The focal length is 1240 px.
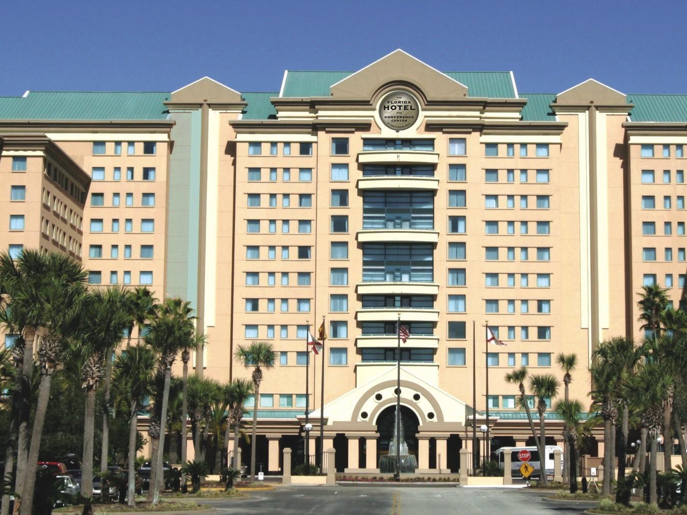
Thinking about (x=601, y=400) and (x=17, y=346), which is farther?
(x=601, y=400)

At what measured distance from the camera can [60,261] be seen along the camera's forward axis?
41.4 m

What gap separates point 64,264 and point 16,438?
840 cm

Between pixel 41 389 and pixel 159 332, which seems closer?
pixel 41 389

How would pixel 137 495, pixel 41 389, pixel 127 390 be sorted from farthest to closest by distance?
1. pixel 127 390
2. pixel 137 495
3. pixel 41 389

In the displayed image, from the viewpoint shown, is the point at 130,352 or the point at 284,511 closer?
the point at 284,511

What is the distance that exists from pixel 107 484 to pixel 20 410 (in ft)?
43.4

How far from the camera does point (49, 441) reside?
7792cm

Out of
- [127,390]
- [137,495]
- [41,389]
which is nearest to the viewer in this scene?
[41,389]

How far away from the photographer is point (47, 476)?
3853 centimetres

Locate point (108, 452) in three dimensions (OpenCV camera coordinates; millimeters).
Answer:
(-14971, 12437, 80344)

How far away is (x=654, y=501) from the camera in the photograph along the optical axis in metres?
54.7

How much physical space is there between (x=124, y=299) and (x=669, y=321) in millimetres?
29502

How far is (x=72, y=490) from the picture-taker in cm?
5432

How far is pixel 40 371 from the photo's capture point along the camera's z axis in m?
39.5

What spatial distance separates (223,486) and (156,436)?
1301 cm

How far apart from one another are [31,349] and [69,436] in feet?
130

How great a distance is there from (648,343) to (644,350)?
0.85 metres

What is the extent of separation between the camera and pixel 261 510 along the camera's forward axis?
55264 millimetres

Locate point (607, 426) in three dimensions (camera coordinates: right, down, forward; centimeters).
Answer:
(1457, 929, 6827)

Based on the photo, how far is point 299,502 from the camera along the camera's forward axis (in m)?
64.6

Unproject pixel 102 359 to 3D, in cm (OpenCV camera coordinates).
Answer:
(-944, 399, 4924)

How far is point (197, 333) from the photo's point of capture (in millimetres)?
69034
